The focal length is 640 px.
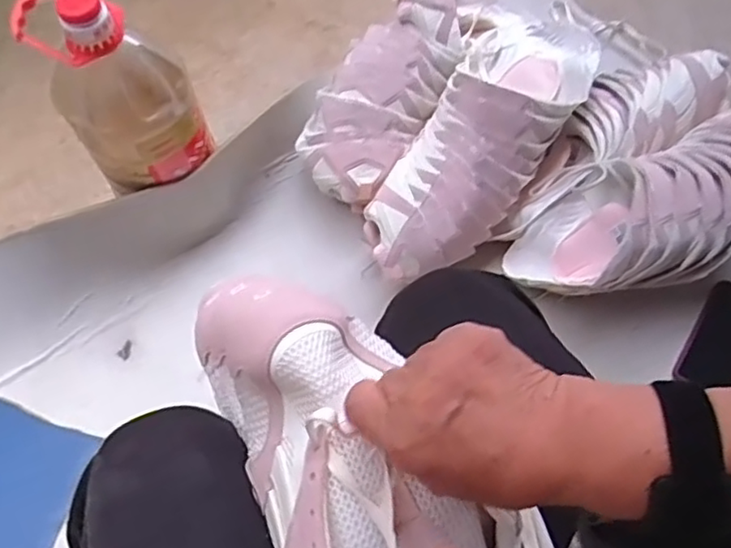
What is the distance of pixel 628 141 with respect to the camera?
32.71 inches

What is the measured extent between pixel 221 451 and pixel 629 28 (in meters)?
1.033

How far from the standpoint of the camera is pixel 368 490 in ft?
1.059

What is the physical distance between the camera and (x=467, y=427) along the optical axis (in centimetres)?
26.9

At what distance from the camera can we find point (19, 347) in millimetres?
836

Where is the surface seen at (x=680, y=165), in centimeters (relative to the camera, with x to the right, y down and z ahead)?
(37.9, -13.1, 75.2)

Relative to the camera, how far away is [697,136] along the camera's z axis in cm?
83.7

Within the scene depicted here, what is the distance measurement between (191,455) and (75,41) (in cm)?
49.3

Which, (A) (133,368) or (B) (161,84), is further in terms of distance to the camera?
(A) (133,368)

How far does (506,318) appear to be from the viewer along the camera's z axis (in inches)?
17.54

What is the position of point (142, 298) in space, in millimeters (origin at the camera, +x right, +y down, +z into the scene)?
(-297, 33, 866)

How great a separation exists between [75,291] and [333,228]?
353 mm

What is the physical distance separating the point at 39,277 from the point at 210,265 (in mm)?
213

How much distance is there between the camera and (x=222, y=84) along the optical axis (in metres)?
1.045

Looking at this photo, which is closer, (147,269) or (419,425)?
(419,425)

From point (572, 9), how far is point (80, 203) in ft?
2.842

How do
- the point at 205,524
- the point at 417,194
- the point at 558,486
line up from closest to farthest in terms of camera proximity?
the point at 558,486 < the point at 205,524 < the point at 417,194

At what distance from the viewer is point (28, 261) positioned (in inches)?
32.92

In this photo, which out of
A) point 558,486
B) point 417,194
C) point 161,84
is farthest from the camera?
point 417,194

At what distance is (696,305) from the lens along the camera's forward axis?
0.852 m

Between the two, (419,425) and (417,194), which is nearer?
(419,425)

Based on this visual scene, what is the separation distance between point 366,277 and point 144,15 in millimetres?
611

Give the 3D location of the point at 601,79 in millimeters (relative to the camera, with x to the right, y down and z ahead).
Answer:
(336, -276, 896)
